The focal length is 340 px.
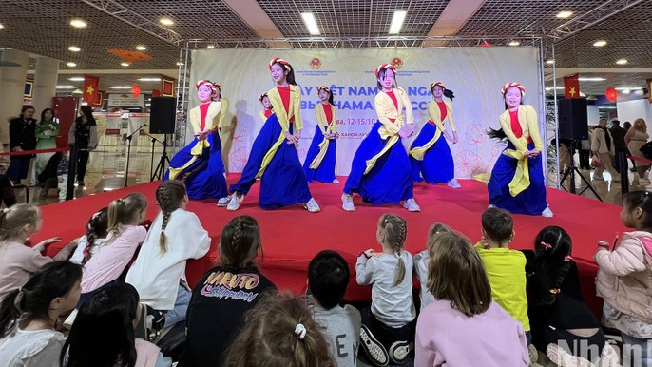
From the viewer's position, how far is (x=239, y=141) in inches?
241

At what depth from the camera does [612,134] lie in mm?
7761

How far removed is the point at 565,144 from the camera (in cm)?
731

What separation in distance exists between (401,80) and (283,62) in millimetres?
2801

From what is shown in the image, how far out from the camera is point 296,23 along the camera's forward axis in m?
5.75

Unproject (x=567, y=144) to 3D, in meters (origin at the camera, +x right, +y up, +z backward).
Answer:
(5.16, 0.82, -7.11)

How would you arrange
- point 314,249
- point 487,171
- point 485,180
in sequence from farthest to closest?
point 487,171
point 485,180
point 314,249

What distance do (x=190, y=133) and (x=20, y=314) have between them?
5.29 meters

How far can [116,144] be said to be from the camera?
51.6 feet

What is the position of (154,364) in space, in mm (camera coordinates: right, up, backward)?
(-516, -544, -1061)

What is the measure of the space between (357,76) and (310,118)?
44.2 inches

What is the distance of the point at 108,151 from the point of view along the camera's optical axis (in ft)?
50.6

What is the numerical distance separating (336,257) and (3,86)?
11073 mm

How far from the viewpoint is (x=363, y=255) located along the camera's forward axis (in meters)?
1.94

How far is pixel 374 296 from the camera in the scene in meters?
1.86

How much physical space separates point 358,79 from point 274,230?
156 inches

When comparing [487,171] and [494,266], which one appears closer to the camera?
[494,266]

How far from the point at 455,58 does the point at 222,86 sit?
4126mm

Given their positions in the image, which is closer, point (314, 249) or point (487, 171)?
point (314, 249)

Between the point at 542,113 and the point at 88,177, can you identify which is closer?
the point at 542,113

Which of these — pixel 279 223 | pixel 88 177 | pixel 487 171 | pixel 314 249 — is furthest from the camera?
pixel 88 177

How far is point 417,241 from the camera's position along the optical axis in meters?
2.61

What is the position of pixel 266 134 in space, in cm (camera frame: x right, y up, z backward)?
(-65, 54, -374)
